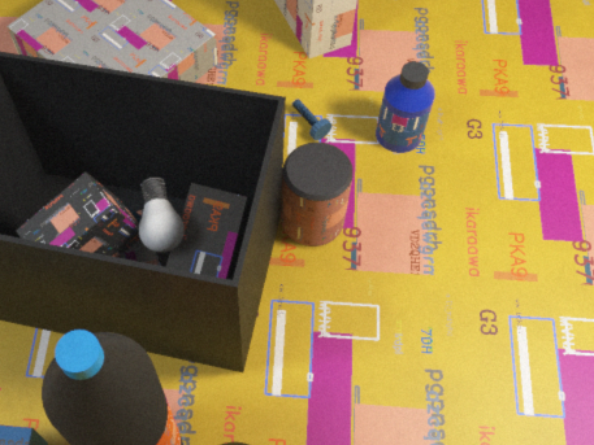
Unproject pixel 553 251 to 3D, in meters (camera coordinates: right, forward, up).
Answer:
(0.288, 0.910, -0.033)

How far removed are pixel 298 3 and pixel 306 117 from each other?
15.4cm

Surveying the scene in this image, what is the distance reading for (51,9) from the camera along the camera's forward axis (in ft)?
3.259

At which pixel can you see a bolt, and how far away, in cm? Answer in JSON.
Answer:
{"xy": [316, 125], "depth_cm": 95.3}

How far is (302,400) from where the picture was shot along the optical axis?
811 mm

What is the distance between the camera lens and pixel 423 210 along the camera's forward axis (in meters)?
0.930

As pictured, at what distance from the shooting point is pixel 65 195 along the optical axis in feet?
2.426

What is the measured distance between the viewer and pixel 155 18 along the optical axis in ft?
3.249

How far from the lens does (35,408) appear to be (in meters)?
0.792

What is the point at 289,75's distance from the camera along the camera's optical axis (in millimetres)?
1023

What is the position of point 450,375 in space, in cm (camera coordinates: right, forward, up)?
(16.0, 83.1, -16.2)

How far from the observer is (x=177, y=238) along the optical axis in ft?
2.544
